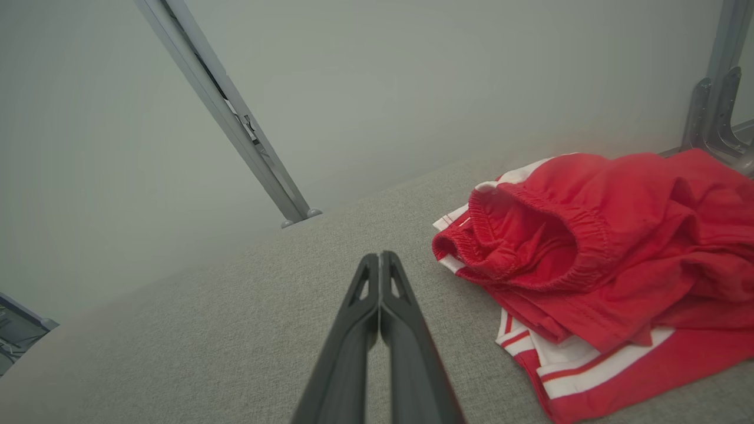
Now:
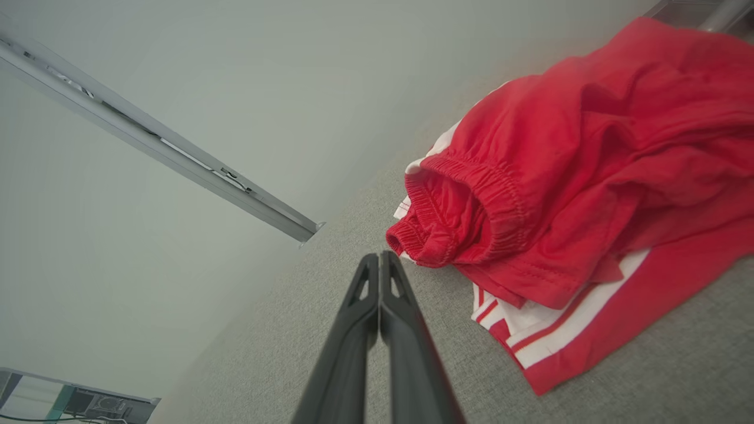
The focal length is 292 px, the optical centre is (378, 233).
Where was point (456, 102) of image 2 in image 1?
[503, 152]
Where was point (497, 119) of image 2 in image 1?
[577, 176]
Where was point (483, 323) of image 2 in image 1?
[509, 348]
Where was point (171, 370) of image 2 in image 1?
[83, 295]
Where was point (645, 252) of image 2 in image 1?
[671, 330]
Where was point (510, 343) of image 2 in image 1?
[540, 372]
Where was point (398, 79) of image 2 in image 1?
[444, 112]
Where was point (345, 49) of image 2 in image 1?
[412, 64]
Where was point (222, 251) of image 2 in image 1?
[203, 194]
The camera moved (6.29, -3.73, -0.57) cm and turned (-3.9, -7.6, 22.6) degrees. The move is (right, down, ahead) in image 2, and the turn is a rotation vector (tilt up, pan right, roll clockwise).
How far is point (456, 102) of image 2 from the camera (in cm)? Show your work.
Match in image 1: (503, 152)
Lens distortion: small
With the camera's turn undone = (503, 152) rotated by (3.9, 7.6, -22.6) degrees = (505, 71)
Disparity in x = 505 - 456 = 49 px
Pixels from centre = 505 - 378 = 127 px
Depth = (focal length · move right - pixels from centre · move ahead) / disparity = (292 · 6.29 - 127 · (-0.57)) / 49 = (1836.68 - (-72.39)) / 49 = 1909.07 / 49 = 39.0 cm
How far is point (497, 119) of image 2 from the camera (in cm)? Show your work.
Match in image 1: (577, 176)
Lens distortion: small
With the camera's turn undone = (577, 176) rotated by (3.9, 7.6, -22.6) degrees = (597, 58)
Disparity in x = 597 - 497 = 100 px
Pixels from centre = 597 - 378 = 219 px
Depth = (focal length · move right - pixels from centre · move ahead) / disparity = (292 · 6.29 - 219 · (-0.57)) / 100 = (1836.68 - (-124.83)) / 100 = 1961.51 / 100 = 19.6 cm
